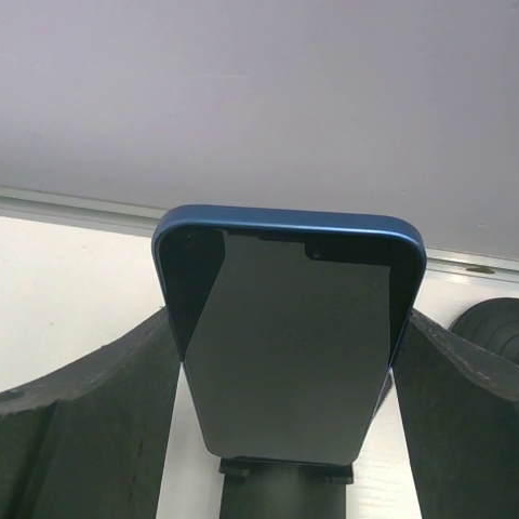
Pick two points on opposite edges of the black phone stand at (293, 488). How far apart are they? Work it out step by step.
Actual span ≈ 6.9 cm
Edges: (223, 488), (346, 488)
Span in pixels = 346 - 223 = 123 px
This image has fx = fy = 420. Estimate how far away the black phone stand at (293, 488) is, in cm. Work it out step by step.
Depth = focal length × actual span / span in pixels = 420 × 6.9 / 123 = 23.6 cm
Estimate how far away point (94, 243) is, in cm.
31.7
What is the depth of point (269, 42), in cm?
23.2
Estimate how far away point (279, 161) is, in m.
0.31
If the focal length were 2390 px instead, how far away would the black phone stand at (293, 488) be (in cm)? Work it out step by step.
Depth = focal length × actual span / span in pixels = 2390 × 6.9 / 123 = 134.1 cm
